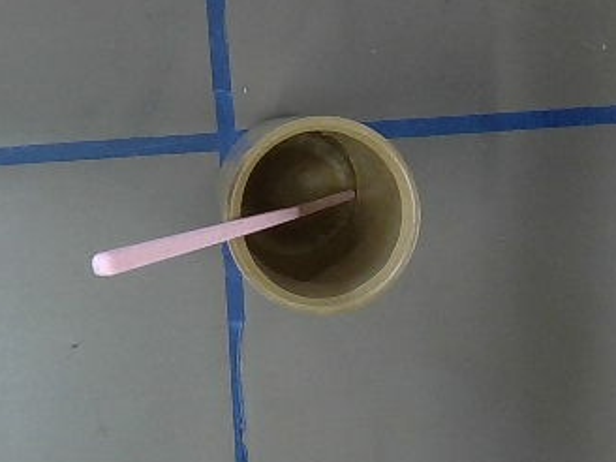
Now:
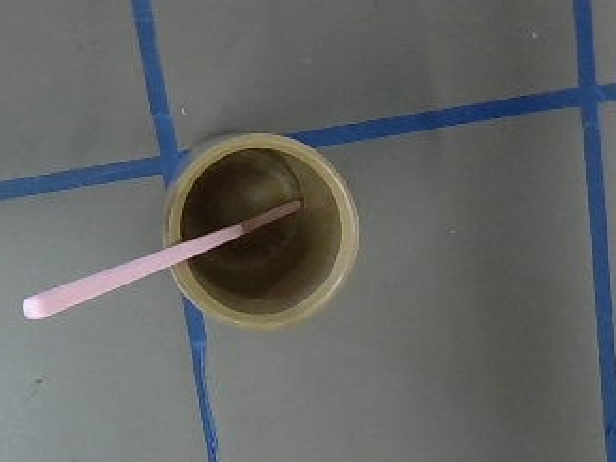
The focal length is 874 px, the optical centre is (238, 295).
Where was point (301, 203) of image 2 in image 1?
[355, 193]
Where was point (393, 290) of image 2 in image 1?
[435, 289]
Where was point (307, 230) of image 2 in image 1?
[359, 220]
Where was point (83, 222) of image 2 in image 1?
[134, 191]
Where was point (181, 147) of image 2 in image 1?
[239, 126]
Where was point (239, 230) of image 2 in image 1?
[296, 212]
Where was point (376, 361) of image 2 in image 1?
[411, 359]
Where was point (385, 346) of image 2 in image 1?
[422, 345]
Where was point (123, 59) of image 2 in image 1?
[190, 32]
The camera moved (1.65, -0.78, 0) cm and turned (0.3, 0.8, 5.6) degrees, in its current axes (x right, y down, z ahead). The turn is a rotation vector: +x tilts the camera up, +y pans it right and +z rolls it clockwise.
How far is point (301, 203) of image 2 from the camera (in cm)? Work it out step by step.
In image 1: (355, 193)
Lens distortion: small
With the camera's turn undone = (355, 193) rotated by (-0.3, -0.8, -5.6) degrees = (332, 187)
Parallax in x = 332 - 301 = 31 px
Pixels from centre = 332 - 238 = 94 px
Depth = (focal length * move right - pixels from centre * move ahead) / parallax = (874 * 1.65 - 94 * 0) / 31 = (1442.1 - 0) / 31 = 1442.1 / 31 = 46.5 cm
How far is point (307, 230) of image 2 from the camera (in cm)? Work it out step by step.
In image 1: (359, 220)
Lens distortion: small
With the camera's turn undone = (359, 220) rotated by (-0.3, -0.8, -5.6) degrees = (339, 214)
Parallax in x = 339 - 307 = 32 px
Pixels from centre = 339 - 238 = 101 px
Depth = (focal length * move right - pixels from centre * move ahead) / parallax = (874 * 1.65 - 101 * 0) / 32 = (1442.1 - 0) / 32 = 1442.1 / 32 = 45.1 cm
